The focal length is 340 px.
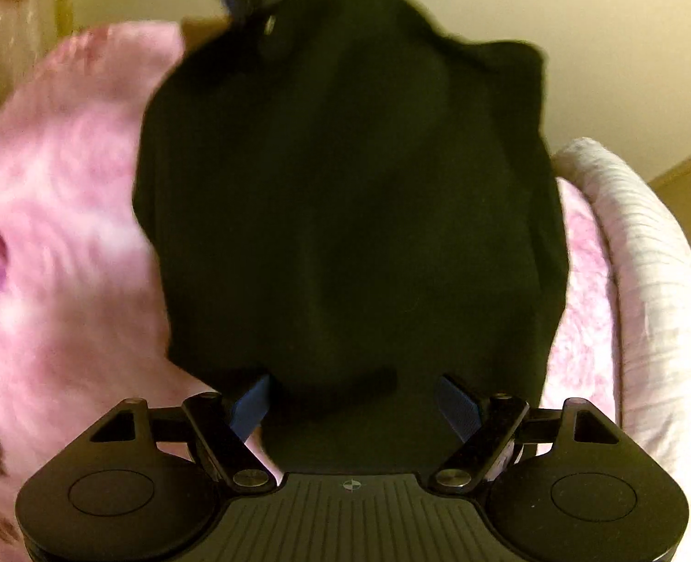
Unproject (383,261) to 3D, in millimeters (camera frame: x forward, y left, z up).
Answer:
(185, -21, 11)

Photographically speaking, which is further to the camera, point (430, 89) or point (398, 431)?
point (430, 89)

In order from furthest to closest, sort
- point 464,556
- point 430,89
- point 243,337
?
point 430,89 > point 243,337 > point 464,556

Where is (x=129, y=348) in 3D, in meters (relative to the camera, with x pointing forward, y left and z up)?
(0.164, 0.126, -0.038)

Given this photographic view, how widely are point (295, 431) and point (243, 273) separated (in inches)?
3.33

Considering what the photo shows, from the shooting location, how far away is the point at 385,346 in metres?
0.177

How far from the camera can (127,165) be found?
0.641ft

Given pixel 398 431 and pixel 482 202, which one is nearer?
pixel 398 431

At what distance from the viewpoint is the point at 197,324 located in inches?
6.48

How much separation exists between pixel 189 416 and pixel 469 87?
33.4 centimetres

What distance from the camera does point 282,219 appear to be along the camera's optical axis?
0.560 ft

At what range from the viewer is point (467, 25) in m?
0.793

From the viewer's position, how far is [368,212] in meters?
0.188

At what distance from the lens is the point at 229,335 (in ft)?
0.531

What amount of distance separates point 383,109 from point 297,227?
0.341ft

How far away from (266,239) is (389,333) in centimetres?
8.2

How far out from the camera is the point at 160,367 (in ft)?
0.552

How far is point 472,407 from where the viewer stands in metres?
0.089

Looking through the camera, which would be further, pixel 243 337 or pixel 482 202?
pixel 482 202

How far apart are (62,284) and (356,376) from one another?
190mm

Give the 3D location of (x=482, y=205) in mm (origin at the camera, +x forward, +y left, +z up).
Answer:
(233, -101, 57)

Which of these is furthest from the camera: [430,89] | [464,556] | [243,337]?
[430,89]

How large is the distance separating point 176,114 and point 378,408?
8.14 inches
